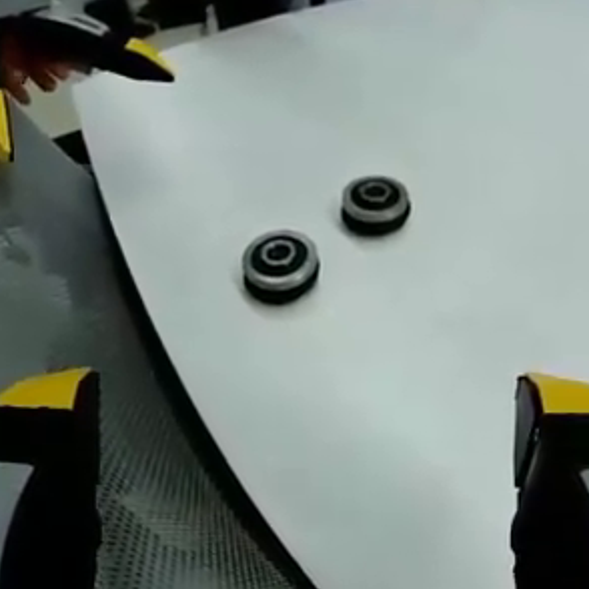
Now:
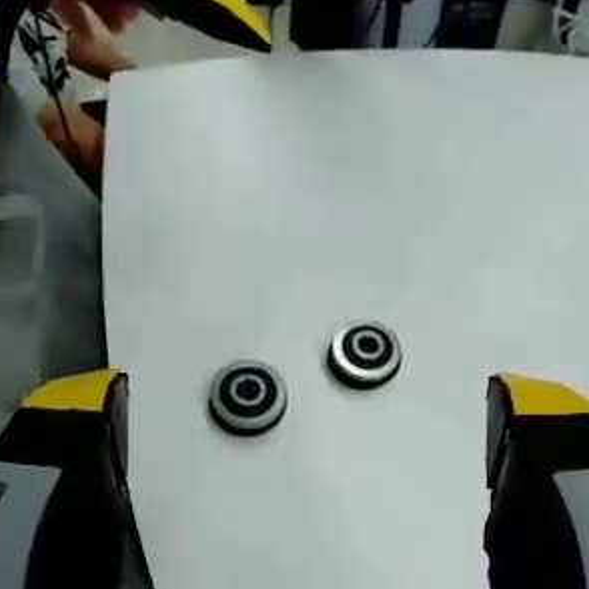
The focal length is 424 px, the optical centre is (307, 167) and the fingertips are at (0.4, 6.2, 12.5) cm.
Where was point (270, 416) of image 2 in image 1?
[305, 271]
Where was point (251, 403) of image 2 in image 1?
[284, 263]
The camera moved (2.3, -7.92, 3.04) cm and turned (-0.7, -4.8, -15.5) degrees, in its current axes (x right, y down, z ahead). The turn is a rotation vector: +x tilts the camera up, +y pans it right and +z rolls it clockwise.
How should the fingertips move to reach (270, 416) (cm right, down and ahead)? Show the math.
In image 1: (305, 271)
Lens distortion: too large to triangulate
Estimated depth ≈ 19.4 cm
Right of the camera ≈ -1.9 cm
Down from the camera ≈ 13.0 cm
From the fingertips = (right, down, depth) - fingertips = (-1.9, 13.0, 19.4) - (0.4, 6.2, 12.5) = (-2.3, 6.8, 6.9) cm
Between the fingers? no
